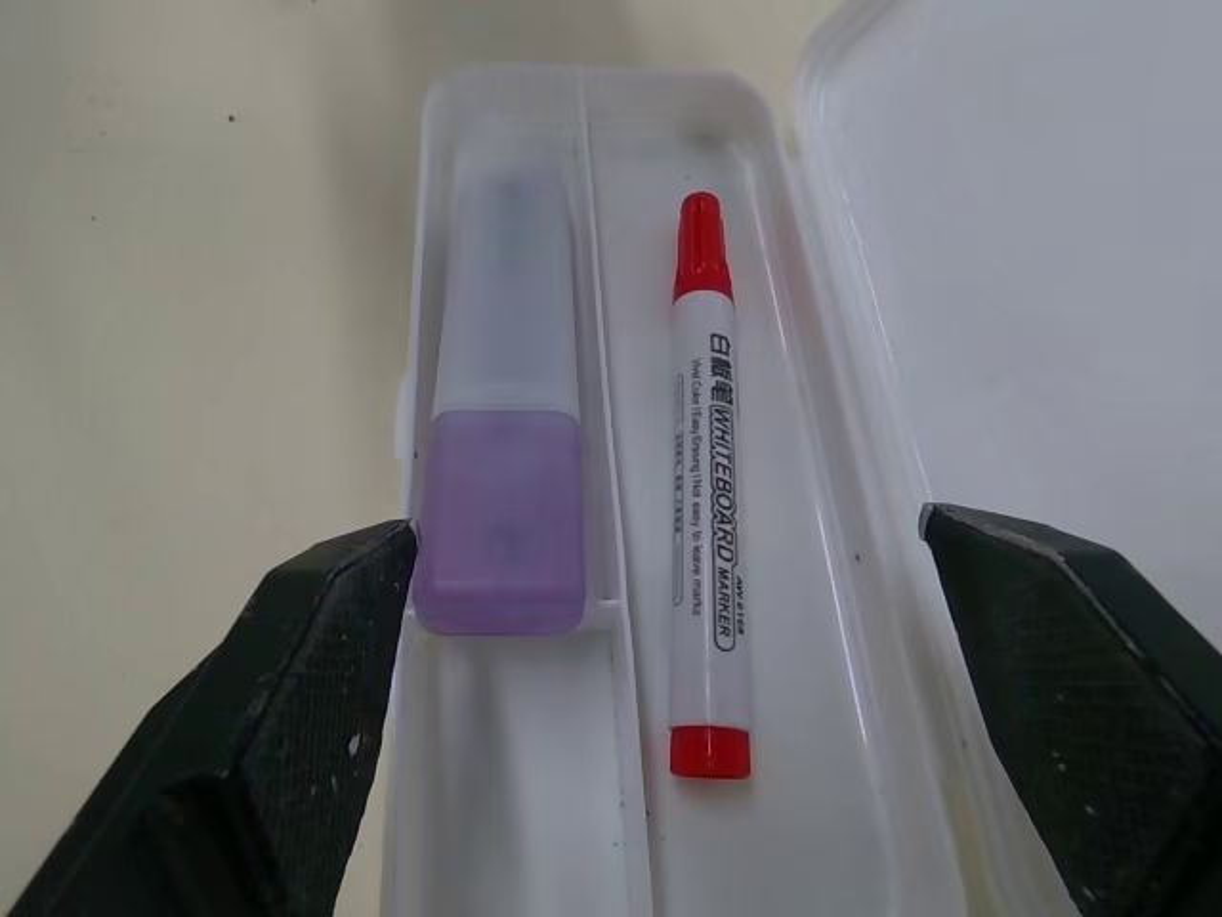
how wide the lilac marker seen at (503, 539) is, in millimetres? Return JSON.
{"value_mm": 27}
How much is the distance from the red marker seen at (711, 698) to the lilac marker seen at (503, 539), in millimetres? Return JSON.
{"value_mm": 44}
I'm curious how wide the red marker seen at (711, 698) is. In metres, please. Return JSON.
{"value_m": 0.012}
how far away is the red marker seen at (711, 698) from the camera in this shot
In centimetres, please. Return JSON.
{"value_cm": 12.8}
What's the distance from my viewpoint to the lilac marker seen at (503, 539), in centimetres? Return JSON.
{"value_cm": 12.6}
